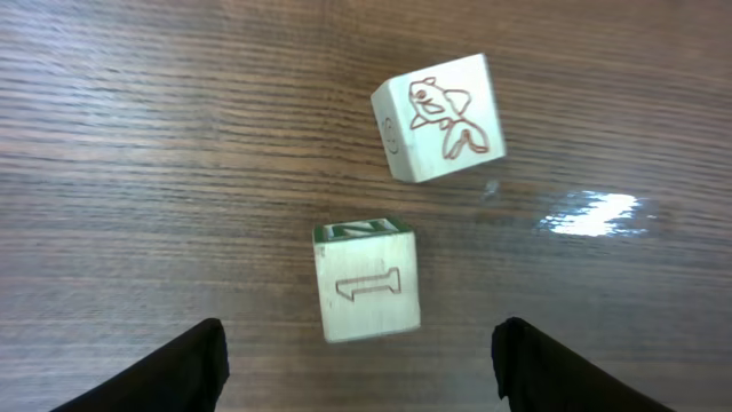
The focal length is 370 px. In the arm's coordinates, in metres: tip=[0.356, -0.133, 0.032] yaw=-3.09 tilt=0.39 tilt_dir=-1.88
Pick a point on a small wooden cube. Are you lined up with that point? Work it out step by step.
Small wooden cube: pixel (364, 250)
Where the gripper would land: (356, 317)
Error right in the image ≈ 0.002 m
Error up in the image ≈ 0.021 m
Image right, in the arm's axes = (cos(yaw), sin(yaw)) = (cos(-3.09), sin(-3.09)) = (-0.999, -0.052)
Image up, in the arm's axes = (-sin(yaw), cos(yaw)) = (0.052, -0.999)
Move = error right * image right + error up * image up = 0.002 * (-0.999, -0.052) + 0.021 * (0.052, -0.999) = (-0.001, -0.021) m
Goal = tip + move = (0.356, -0.133) + (-0.001, -0.021) = (0.355, -0.154) m
Length of the move = sqrt((-0.001)^2 + (-0.021)^2) = 0.021 m
Lined up (within 0.02 m)? 0.021 >= 0.02, so no
